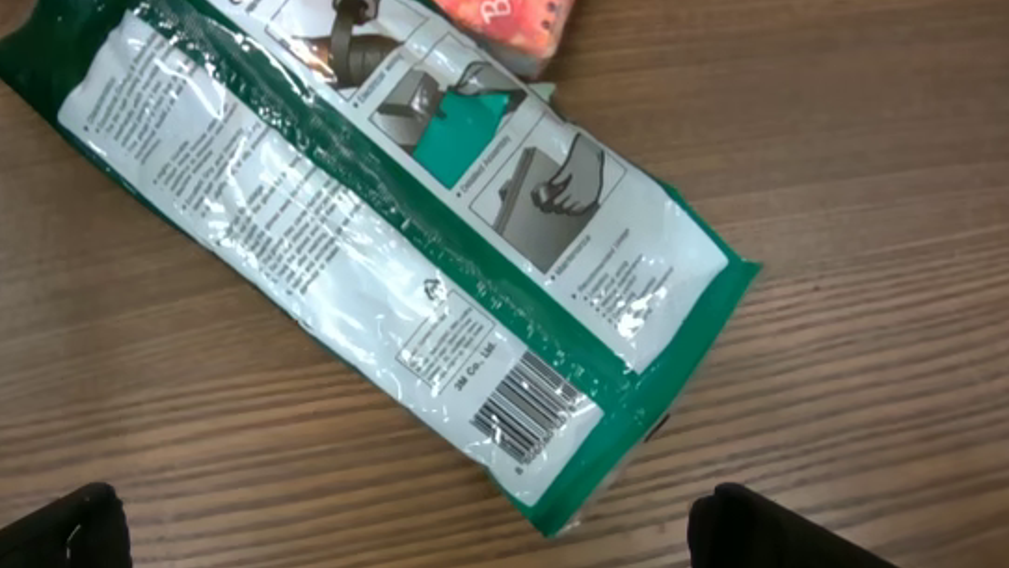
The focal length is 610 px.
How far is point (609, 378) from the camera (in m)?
0.235
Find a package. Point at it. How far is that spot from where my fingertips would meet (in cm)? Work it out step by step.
Where the fingertips would meet: at (413, 515), depth ≈ 9.5 cm
Package: at (514, 280), depth ≈ 22.5 cm
Forward = object depth - fingertip depth = 22.5 - 9.5 = 13.0 cm
Right of the fingertips ≈ 3.6 cm
Down from the fingertips ≈ -4.2 cm
Total distance = √(forward² + right² + down²) = √(13.0² + 3.6² + (-4.2)²) = 14.1 cm
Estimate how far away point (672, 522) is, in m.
0.272
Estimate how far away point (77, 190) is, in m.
0.244
